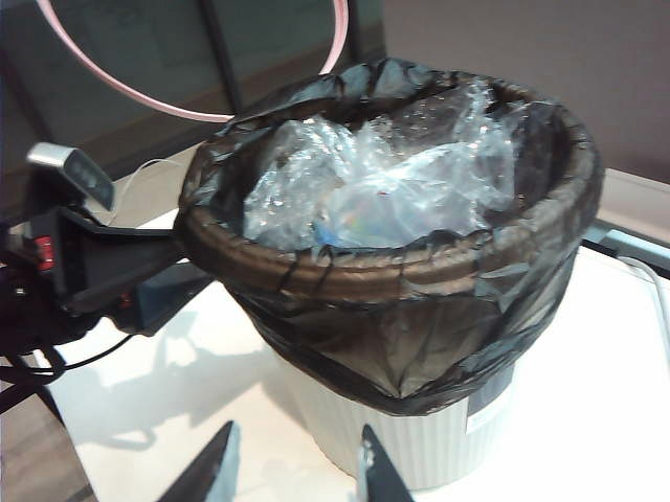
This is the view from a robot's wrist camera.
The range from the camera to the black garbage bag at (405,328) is 0.217 m.
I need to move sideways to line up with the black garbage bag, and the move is 0.036 m to the right.
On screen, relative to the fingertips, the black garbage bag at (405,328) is higher.
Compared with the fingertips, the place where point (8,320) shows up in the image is higher.
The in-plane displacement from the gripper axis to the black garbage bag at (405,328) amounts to 0.036 m to the right and 0.063 m down.
